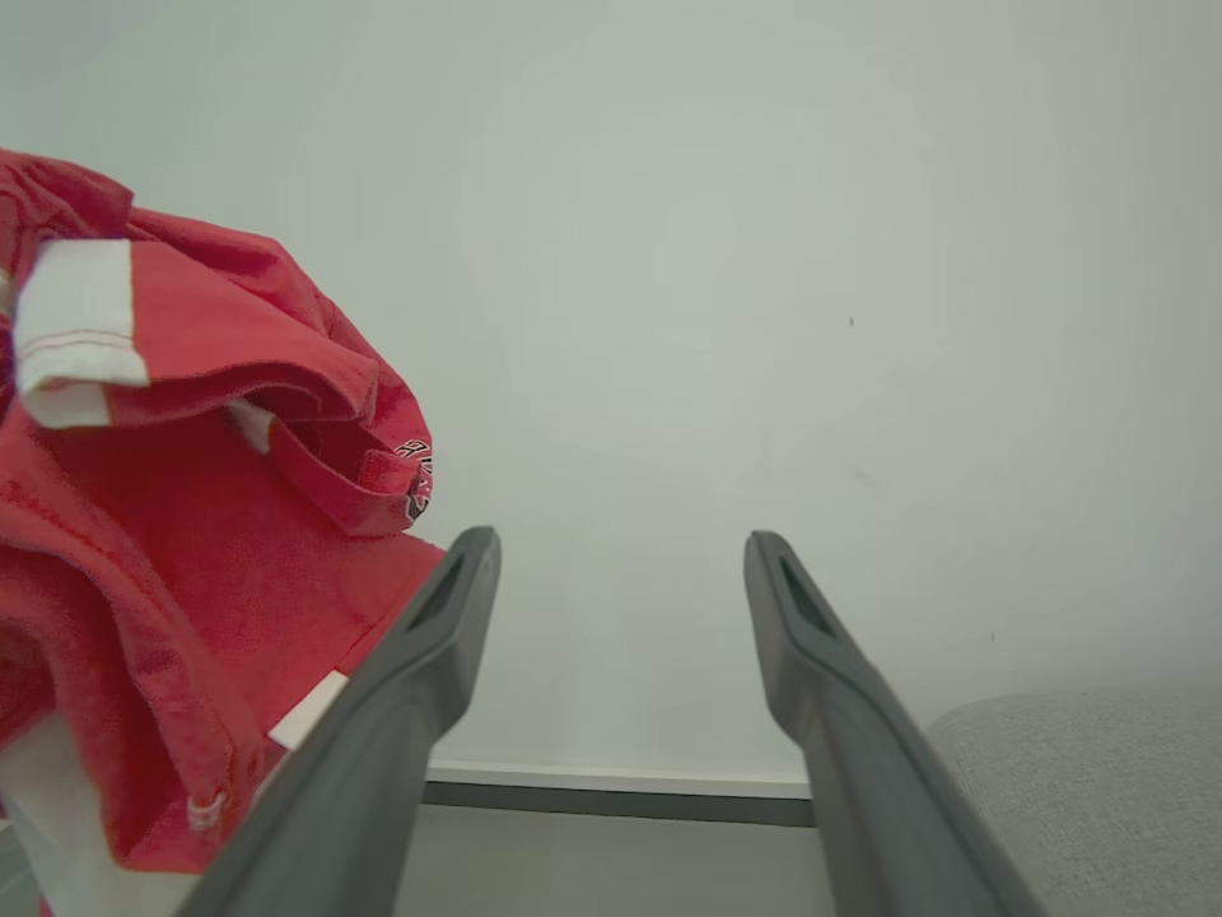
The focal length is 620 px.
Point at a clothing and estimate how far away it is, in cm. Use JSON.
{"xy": [110, 508], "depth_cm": 15.1}
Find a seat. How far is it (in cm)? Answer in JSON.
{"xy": [1190, 790], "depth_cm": 32.0}
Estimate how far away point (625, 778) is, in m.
0.804
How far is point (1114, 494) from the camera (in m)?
0.618
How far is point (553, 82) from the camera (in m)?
0.591
